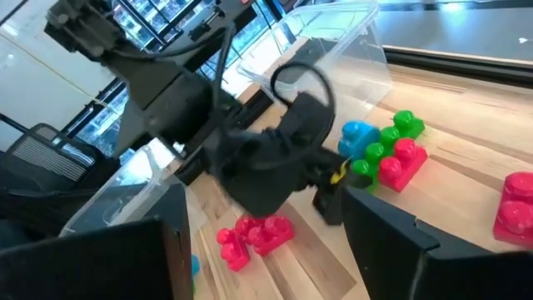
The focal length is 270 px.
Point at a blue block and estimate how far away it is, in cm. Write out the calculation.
Location: (360, 132)
Edge pixels: (354, 159), (363, 123)
Size in pixels = √((363 − 354)² + (159 − 123)²) = 37 px
Physical size ≈ 5.5 cm
Distance = focal length × physical size ÷ size in pixels = 270 × 5.5 ÷ 37 = 40.1 cm
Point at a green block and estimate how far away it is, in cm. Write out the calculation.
Location: (410, 125)
Edge pixels: (394, 114), (419, 135)
Size in pixels = √((419 − 394)² + (135 − 114)²) = 33 px
Physical size ≈ 4.4 cm
Distance = focal length × physical size ÷ size in pixels = 270 × 4.4 ÷ 33 = 36.0 cm
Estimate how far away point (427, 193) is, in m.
0.326
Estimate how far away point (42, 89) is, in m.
2.508
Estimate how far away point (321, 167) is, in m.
0.286
